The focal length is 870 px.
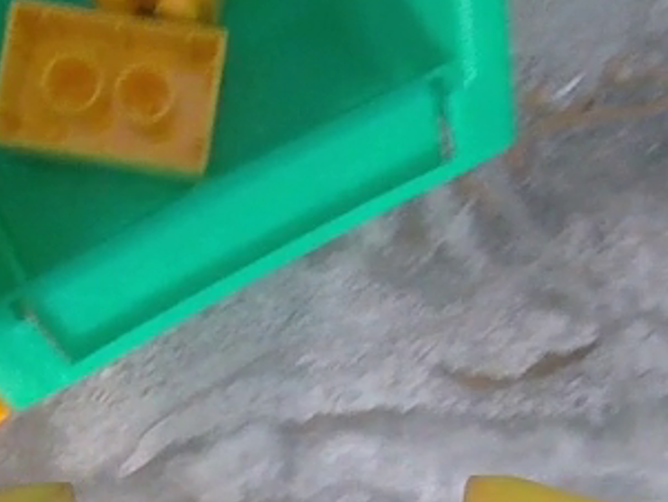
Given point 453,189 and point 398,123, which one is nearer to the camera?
point 398,123

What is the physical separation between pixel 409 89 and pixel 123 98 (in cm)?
6.2

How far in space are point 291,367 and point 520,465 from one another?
0.199 feet

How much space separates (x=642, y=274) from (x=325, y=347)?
81mm

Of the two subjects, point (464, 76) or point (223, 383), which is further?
point (223, 383)

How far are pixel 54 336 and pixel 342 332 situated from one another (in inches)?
2.95

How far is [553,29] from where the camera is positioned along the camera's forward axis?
223 millimetres

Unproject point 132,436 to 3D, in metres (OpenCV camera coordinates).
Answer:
(-0.049, 0.045, 0.210)

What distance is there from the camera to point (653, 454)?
8.81 inches

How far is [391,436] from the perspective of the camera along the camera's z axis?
0.217m

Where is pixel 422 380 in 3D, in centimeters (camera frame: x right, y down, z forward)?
(2.1, 3.1, 21.8)

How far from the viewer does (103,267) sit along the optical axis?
0.540ft

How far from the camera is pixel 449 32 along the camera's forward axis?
166mm

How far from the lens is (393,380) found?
21.7 cm

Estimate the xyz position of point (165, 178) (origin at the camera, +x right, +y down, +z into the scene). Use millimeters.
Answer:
(-41, -17, 206)

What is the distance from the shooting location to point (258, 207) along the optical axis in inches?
6.85

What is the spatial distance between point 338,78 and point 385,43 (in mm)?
14

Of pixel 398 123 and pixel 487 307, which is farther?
pixel 487 307

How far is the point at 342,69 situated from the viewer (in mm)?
214

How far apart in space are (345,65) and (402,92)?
0.144ft

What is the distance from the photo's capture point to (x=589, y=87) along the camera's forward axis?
0.734 feet

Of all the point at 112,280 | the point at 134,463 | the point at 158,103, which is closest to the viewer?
the point at 112,280

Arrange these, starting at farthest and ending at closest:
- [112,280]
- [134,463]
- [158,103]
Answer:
[134,463], [158,103], [112,280]
